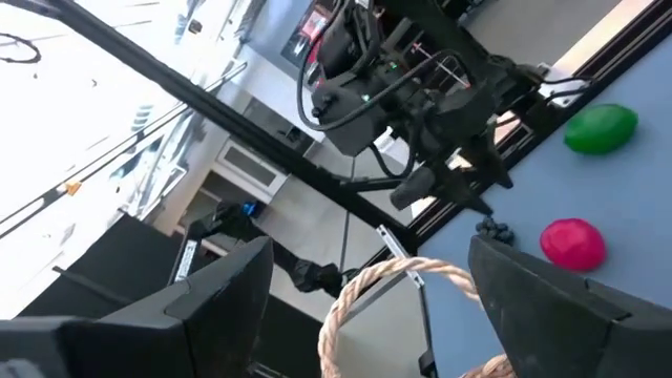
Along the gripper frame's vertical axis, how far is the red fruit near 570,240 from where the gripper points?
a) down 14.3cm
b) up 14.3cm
a) down 14.3cm
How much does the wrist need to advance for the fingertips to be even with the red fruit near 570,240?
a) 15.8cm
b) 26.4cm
b) 26.4cm
